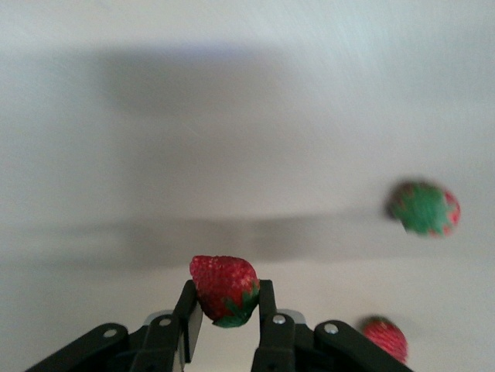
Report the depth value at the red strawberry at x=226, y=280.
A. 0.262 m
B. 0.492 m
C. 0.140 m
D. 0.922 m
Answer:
C
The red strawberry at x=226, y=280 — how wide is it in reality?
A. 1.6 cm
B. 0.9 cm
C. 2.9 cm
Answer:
C
